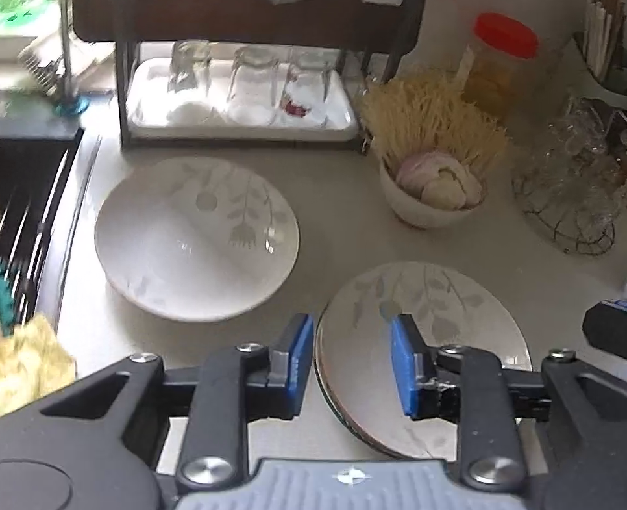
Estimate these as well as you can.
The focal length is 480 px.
Prompt: Answer this for the image: the point at <363, 297> closer to the camera than the counter at <549, 279>?
Response: yes

Prompt: If I'm looking through this camera, how far away is the point at <533, 162>? Use a full sentence.
Response: From where the picture was taken, the point at <533, 162> is about 21.1 inches away.

Prompt: Estimate depth: the point at <95, 284>. Use a full sentence.
Response: The distance from the camera to the point at <95, 284> is 15.8 inches.

